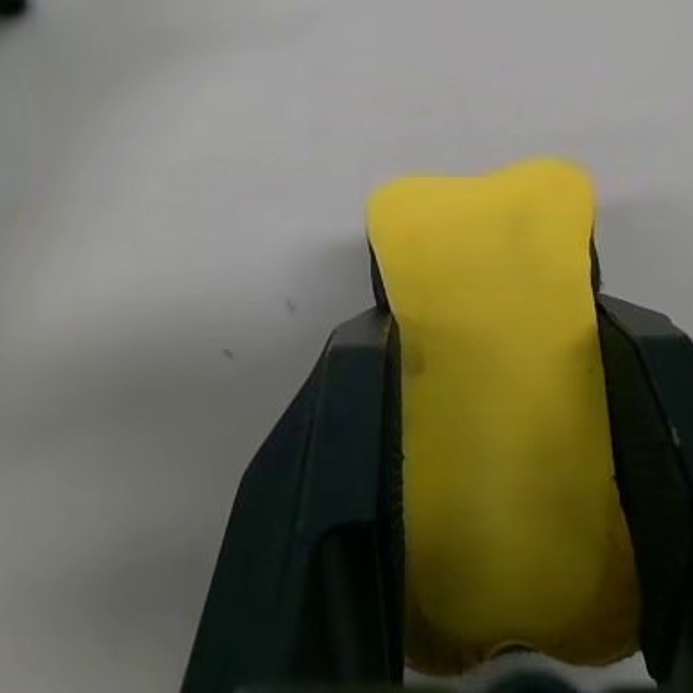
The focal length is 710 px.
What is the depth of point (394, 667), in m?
0.067
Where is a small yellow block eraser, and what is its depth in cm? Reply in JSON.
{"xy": [502, 443], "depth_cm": 8.4}
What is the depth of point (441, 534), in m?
0.079
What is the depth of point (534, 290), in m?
0.095
